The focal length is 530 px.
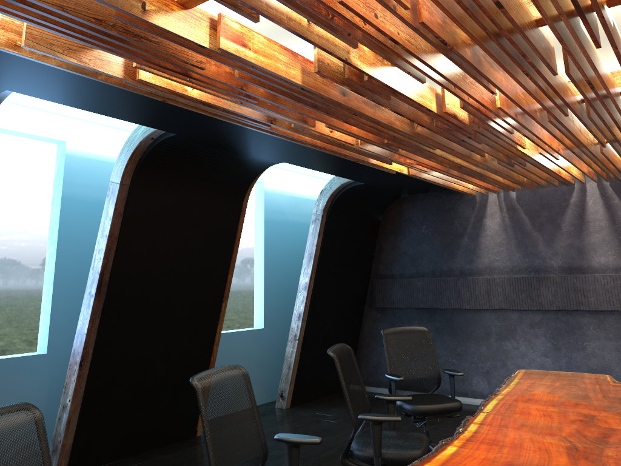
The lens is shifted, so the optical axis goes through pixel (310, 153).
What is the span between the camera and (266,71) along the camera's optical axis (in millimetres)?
3115

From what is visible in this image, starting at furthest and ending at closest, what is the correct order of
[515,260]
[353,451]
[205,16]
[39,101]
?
[515,260]
[39,101]
[353,451]
[205,16]

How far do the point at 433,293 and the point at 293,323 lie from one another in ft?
7.23

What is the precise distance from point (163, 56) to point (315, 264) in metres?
5.22

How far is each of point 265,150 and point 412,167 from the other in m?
1.66

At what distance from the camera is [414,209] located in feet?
28.1

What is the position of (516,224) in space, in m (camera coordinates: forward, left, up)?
(7.58, -2.94, -1.02)

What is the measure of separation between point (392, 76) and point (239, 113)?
1.15 metres

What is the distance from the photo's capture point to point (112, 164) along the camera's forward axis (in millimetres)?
6357

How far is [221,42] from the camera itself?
2.81 meters

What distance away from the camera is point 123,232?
5.10 meters

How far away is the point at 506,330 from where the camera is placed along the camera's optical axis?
7.41 metres

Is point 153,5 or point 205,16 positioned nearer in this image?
point 153,5

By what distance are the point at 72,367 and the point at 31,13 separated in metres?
3.78

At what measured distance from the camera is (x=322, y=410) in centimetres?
729

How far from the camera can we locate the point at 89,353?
196 inches

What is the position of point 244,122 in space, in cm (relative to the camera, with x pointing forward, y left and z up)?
(415, 51, 24)

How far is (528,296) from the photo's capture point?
730 centimetres

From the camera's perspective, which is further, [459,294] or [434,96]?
[459,294]

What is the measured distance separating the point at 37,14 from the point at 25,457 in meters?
1.90

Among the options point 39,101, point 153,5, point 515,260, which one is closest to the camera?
point 153,5

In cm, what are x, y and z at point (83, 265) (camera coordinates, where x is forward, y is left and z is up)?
(587, 251, -124)

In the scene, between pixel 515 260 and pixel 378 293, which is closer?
pixel 515 260
